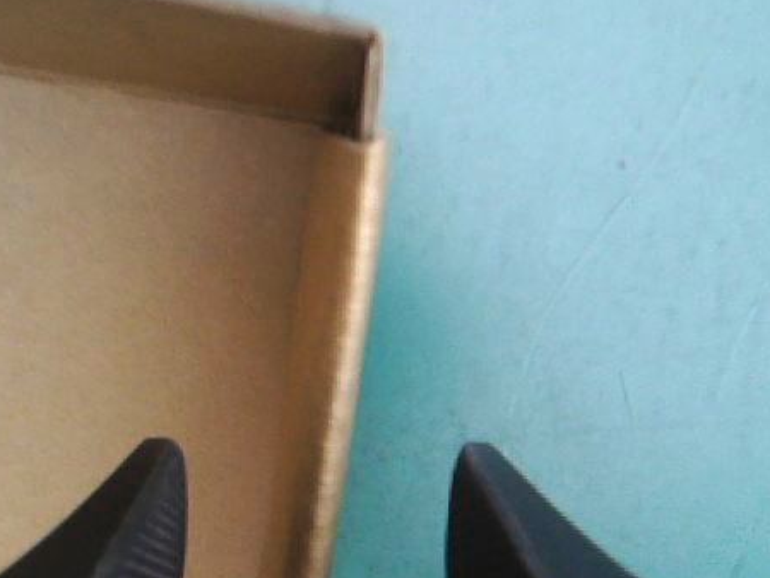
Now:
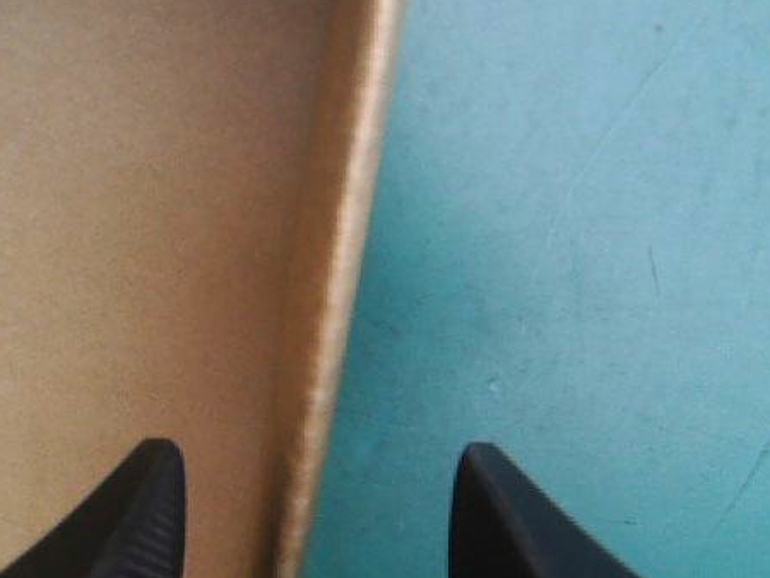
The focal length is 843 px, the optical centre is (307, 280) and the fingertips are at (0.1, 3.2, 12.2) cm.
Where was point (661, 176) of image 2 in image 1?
[628, 304]
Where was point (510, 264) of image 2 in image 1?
[490, 390]
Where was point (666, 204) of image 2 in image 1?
[634, 330]
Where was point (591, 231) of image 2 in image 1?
[564, 357]
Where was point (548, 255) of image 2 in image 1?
[524, 381]
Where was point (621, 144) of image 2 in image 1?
[590, 274]
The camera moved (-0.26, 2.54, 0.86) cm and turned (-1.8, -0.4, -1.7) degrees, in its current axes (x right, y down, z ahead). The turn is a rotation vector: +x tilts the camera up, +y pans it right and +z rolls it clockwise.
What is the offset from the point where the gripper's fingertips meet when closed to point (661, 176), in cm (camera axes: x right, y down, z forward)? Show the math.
In image 1: (628, 304)
Lens distortion: small
With the camera's turn undone = (628, 304) rotated by (1.8, 0.4, 1.7) degrees = (634, 287)
Shift in y = 287 − 176 = 111 px
Pixels from centre = 287 − 280 = 7 px
Depth = (focal length × move down − pixels from centre × move ahead) ÷ shift = (843 × 2.54 − 7 × 0.86) ÷ 111 = (2141.22 − 6.02) ÷ 111 = 2135.2 ÷ 111 = 19.2 cm
Right of the camera = (x − centre x) × depth ÷ focal length = (661 − 307) × 19.2 ÷ 843 = 8.1 cm
Down from the camera = (y − centre y) × depth ÷ focal length = (176 − 280) × 19.2 ÷ 843 = -2.4 cm
Offset = (right, down, depth) − fingertips = (8.1, -2.4, 19.2) − (0.1, 3.2, 12.2) = (8.0, -5.6, 7.0) cm
If I closed now, would that point be between the fingertips? no
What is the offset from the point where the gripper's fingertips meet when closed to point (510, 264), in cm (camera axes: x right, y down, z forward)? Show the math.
In image 1: (490, 390)
Lens distortion: small
With the camera's turn undone = (490, 390) rotated by (1.8, 0.4, 1.7) degrees = (493, 369)
Shift in y = 369 − 264 = 105 px
Pixels from centre = 369 − 280 = 89 px
Depth = (focal length × move down − pixels from centre × move ahead) ÷ shift = (843 × 2.54 − 89 × 0.86) ÷ 105 = (2141.22 − 76.54) ÷ 105 = 2064.68 ÷ 105 = 19.7 cm
Right of the camera = (x − centre x) × depth ÷ focal length = (510 − 307) × 19.7 ÷ 843 = 4.7 cm
Down from the camera = (y − centre y) × depth ÷ focal length = (264 − 280) × 19.7 ÷ 843 = -0.4 cm
Offset = (right, down, depth) − fingertips = (4.7, -0.4, 19.7) − (0.1, 3.2, 12.2) = (4.6, -3.6, 7.5) cm
If I closed now, would that point be between the fingertips? no
